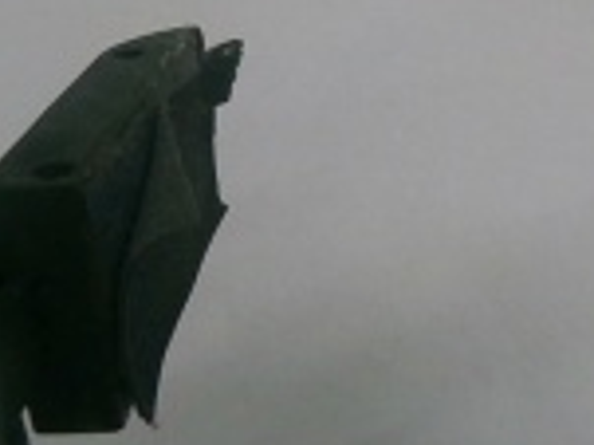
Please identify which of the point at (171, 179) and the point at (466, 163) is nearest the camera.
I'd say the point at (171, 179).
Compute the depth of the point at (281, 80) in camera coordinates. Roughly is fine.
Roughly 18 cm from the viewpoint.
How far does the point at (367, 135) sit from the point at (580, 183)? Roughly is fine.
Around 4 cm, point to point.
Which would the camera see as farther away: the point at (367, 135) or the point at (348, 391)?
That's the point at (367, 135).
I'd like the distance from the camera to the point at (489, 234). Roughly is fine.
The camera is 16 cm from the point at (489, 234).
